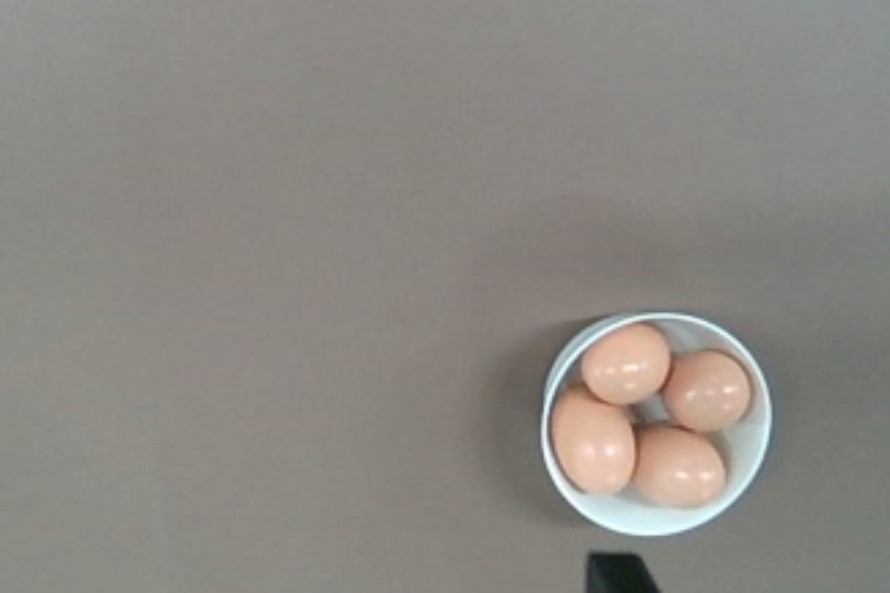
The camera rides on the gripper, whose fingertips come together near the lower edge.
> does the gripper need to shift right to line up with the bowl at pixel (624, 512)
yes
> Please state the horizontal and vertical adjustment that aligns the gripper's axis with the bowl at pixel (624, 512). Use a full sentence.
The in-plane displacement from the gripper axis to the bowl at pixel (624, 512) amounts to 15.4 centimetres right and 15.0 centimetres down.
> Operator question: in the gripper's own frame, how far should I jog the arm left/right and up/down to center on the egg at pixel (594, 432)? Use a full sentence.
To center the egg at pixel (594, 432) on the tool axis, the gripper moves 13.5 centimetres right and 10.5 centimetres down.
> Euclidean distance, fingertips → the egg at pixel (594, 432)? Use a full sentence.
From the fingertips, the distance to the egg at pixel (594, 432) comes to 39.6 centimetres.
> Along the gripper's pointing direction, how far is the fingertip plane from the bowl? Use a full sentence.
Ignoring sideways offset, the bowl is ahead of the fingertips along the gripper's pointing direction by 36.5 centimetres.
